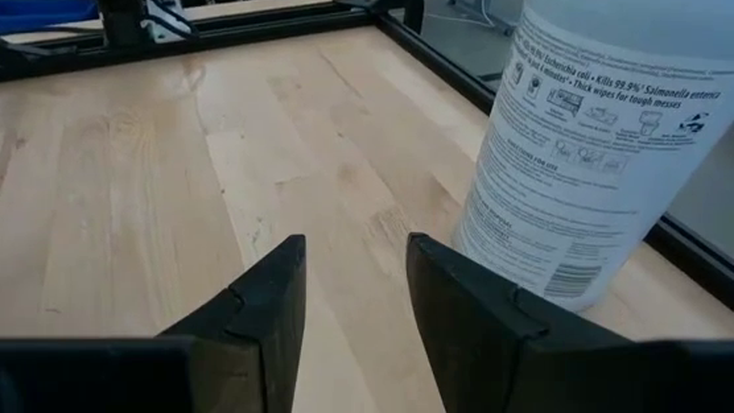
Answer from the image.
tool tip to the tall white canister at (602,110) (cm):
14.7
